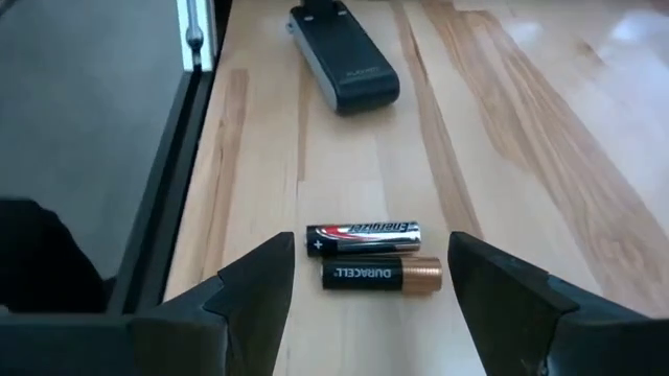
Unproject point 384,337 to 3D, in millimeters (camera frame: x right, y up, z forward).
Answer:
(18, -59, 134)

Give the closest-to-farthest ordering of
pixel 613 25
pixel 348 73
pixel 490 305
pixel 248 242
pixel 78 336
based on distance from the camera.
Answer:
pixel 78 336 < pixel 490 305 < pixel 248 242 < pixel 348 73 < pixel 613 25

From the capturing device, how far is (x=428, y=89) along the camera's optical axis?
22.5cm

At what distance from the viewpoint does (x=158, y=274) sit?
0.146 m

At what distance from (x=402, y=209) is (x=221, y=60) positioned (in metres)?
0.172

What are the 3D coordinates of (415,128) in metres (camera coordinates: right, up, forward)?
(0.046, 0.037, 0.203)

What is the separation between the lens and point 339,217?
0.545 feet

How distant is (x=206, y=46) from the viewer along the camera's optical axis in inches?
9.20

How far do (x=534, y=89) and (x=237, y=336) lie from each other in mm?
243

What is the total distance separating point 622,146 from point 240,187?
0.220m

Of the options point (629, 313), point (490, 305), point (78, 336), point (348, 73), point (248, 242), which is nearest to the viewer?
point (78, 336)

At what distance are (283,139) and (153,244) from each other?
8.7 centimetres

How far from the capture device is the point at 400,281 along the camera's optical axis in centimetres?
13.8

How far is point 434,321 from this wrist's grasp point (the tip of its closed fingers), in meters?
0.053

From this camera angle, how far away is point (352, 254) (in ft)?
0.478

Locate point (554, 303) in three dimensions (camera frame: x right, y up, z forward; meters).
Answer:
(0.040, -0.021, 0.063)

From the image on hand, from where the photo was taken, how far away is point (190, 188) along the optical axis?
0.175 m

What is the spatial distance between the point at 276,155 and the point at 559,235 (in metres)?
0.149

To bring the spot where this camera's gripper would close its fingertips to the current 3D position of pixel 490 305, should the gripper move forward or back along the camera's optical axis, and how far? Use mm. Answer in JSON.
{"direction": "back", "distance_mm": 27}

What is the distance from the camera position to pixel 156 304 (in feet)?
0.455

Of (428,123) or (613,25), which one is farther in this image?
(613,25)

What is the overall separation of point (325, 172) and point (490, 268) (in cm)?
11.4

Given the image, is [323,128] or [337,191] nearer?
[337,191]

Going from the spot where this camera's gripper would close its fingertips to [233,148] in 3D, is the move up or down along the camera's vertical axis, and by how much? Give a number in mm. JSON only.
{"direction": "up", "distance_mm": 42}

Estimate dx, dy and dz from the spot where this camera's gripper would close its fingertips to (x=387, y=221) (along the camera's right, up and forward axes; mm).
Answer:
(13, 3, 56)

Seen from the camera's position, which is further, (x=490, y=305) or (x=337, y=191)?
(x=337, y=191)

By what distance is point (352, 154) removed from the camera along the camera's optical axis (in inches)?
7.49
